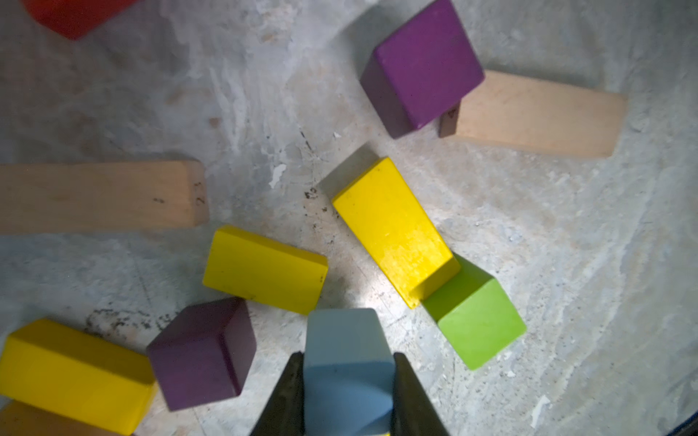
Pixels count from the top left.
Q1. Identify whichever of the dark purple cube @ x=203, y=351 and point x=145, y=400 lies farther from the camera.
A1. point x=145, y=400

Q2. Identify whichever of point x=300, y=409 and point x=516, y=190 lies farther from the camera.
A2. point x=516, y=190

Q3. Identify whichever of the yellow brick @ x=264, y=270 and point x=626, y=398 lies farther from the camera.
A3. point x=626, y=398

Q4. Identify whichever of point x=432, y=353 and point x=488, y=344 lies farther from the camera.
A4. point x=432, y=353

Q5. Please determine how far apart the dark purple cube @ x=203, y=351 and the yellow brick @ x=264, y=270 are. (Unit: centimetres)
A5. 3.5

Q6. How far from the camera would you say point x=440, y=382 is? (Unit: centimetres)
A6. 14.3

Q7. Distance from point x=488, y=344 to point x=516, y=190? (Unit: centimetres)
A7. 7.1

Q8. Straight-line distance, point x=300, y=409 to point x=626, y=398? (Unit: centimetres)
A8. 21.9

